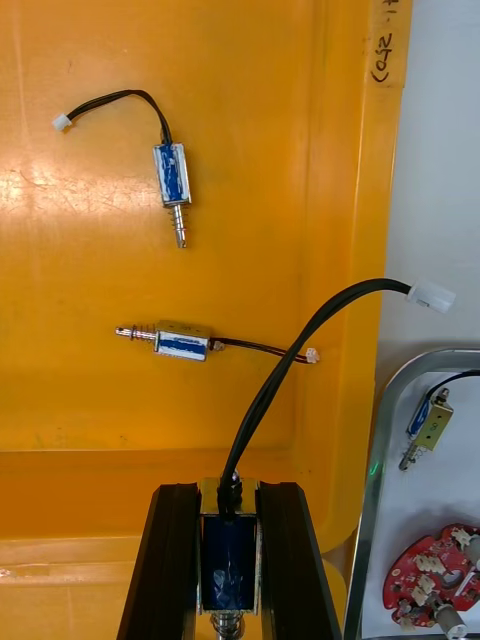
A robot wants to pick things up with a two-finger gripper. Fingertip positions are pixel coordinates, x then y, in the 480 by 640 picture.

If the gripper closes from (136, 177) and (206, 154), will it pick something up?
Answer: Yes

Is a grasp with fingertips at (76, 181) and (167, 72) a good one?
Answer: No

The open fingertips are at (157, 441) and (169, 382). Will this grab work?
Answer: No

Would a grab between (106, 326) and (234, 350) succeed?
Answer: Yes

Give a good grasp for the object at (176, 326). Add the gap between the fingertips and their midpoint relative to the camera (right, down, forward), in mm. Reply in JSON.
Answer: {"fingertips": [[165, 368], [177, 304]], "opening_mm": 40, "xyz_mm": [-34, 16, 230]}

